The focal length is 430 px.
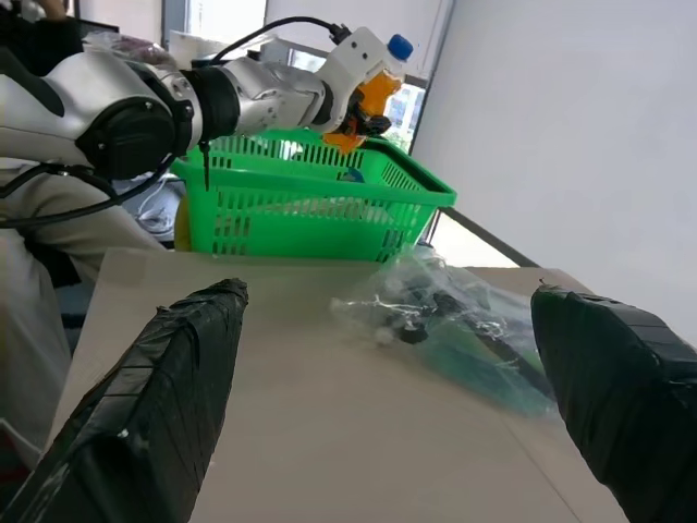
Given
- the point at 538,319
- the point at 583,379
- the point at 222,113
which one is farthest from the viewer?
the point at 222,113

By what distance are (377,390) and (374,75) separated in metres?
0.313

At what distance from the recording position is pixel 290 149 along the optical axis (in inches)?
32.84

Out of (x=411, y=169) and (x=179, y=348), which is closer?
(x=179, y=348)

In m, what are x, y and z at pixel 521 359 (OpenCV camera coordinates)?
(0.173, 0.093, 0.422)

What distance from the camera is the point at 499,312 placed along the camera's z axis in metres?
0.458

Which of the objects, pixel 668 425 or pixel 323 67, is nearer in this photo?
pixel 668 425

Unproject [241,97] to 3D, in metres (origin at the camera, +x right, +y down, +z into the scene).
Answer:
(-0.083, -0.134, 0.348)

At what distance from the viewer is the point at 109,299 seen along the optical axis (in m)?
0.458

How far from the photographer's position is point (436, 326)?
1.446 ft

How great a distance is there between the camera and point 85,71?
269 mm

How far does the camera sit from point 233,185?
0.540 metres

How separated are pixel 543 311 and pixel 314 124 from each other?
0.389m

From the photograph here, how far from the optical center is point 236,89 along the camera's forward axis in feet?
1.137

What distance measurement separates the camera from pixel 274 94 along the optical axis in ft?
1.189

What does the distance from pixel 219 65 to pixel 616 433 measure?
36.8 cm

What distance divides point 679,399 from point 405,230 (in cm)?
62.1
